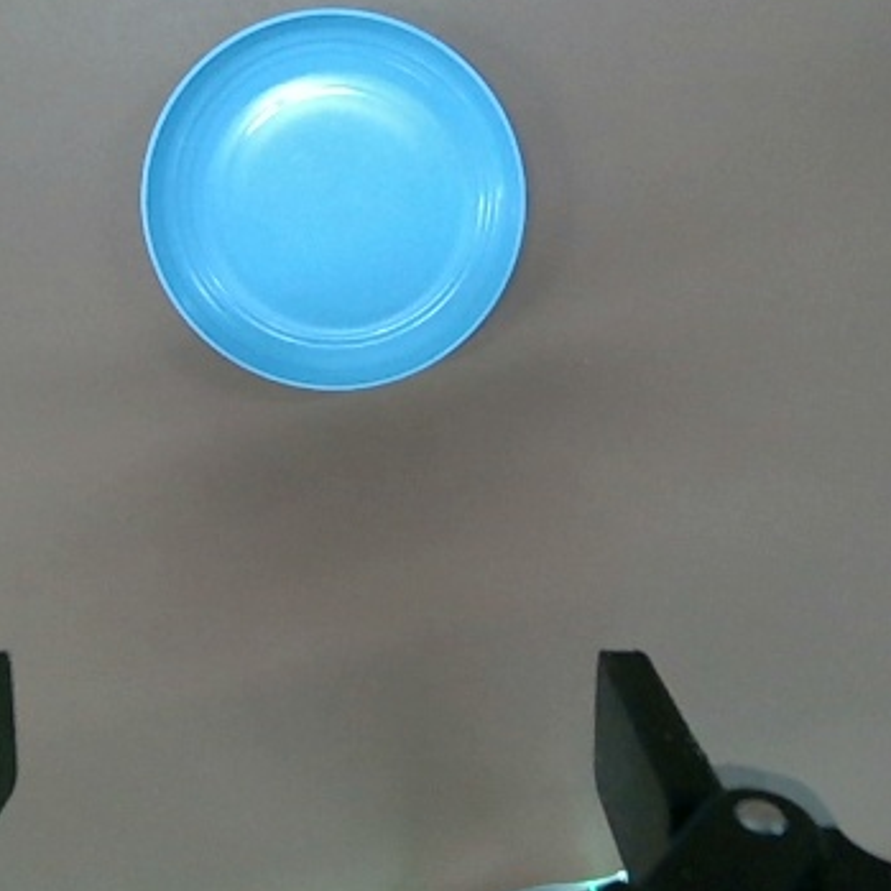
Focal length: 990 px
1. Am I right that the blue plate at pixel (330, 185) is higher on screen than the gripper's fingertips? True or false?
true
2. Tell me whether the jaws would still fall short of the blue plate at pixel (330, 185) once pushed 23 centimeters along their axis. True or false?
true
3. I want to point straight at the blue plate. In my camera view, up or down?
up
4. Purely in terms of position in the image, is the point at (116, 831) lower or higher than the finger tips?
lower
